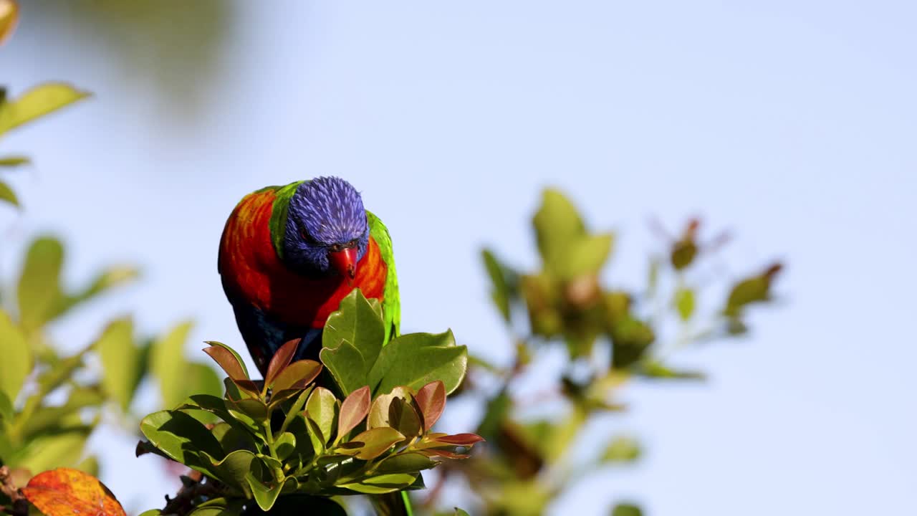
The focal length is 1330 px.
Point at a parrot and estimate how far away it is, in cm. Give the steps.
Pixel: (305, 271)
Edges: (281, 188), (382, 513)
Size in pixels = sqrt((382 - 281)^2 + (513 - 188)^2) = 340 px
Actual size ≈ 15.0 cm
Depth = focal length * actual size / size in pixels = 1330 * 15.0 / 340 = 58.7 cm
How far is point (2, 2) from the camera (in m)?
0.506
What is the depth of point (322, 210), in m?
0.570
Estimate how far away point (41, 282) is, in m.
0.564
